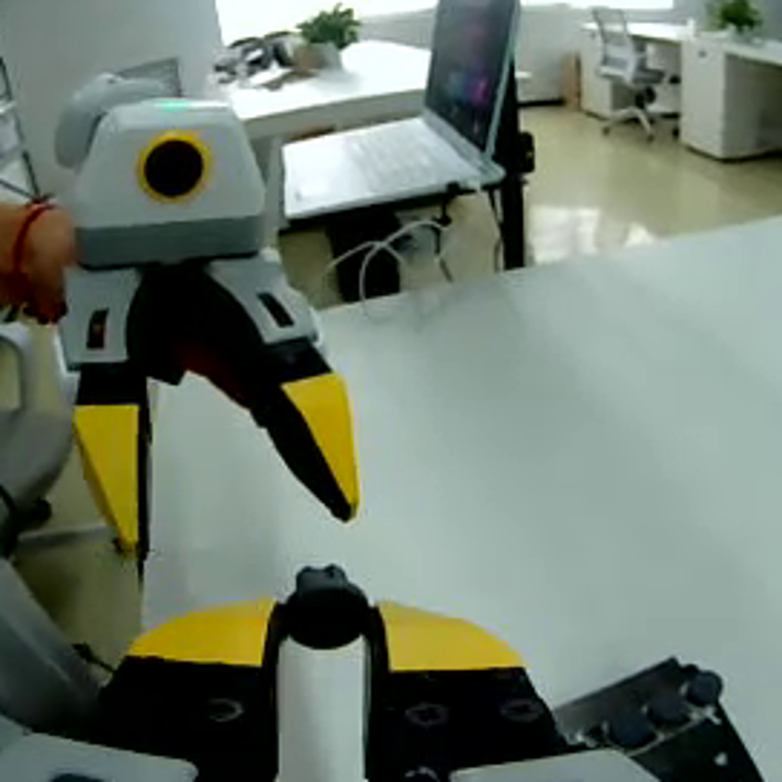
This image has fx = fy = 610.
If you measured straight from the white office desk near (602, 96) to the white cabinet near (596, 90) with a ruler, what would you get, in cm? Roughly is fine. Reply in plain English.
I'd say 10 centimetres.
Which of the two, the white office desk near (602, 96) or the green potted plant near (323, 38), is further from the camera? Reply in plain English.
That's the white office desk.
